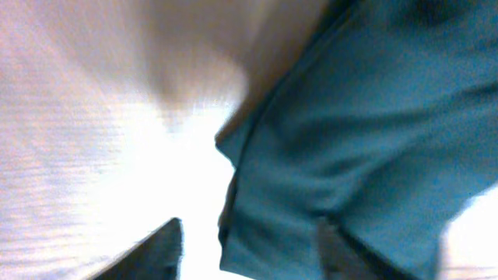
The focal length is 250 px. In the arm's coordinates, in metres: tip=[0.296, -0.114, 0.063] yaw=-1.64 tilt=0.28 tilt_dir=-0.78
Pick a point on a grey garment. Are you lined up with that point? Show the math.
Grey garment: pixel (363, 148)
Spot straight below the gripper: (228, 165)
Offset right in the picture ≈ 0.087 m
Offset up in the picture ≈ 0.012 m
Picture right, in the arm's axes = (cos(yaw), sin(yaw)) = (cos(-1.64), sin(-1.64)) = (-0.069, -0.998)
Picture up, in the arm's axes = (-sin(yaw), cos(yaw)) = (0.998, -0.069)
Move = offset right · picture right + offset up · picture up = 0.087 · (-0.069, -0.998) + 0.012 · (0.998, -0.069) = (0.006, -0.088) m
Target = tip + move = (0.296, -0.114) + (0.006, -0.088) = (0.302, -0.202) m
Distance to move = √(0.006² + (-0.088)²) = 0.088 m
Lined up (within 0.02 m)? 0.088 ≥ 0.02, so no
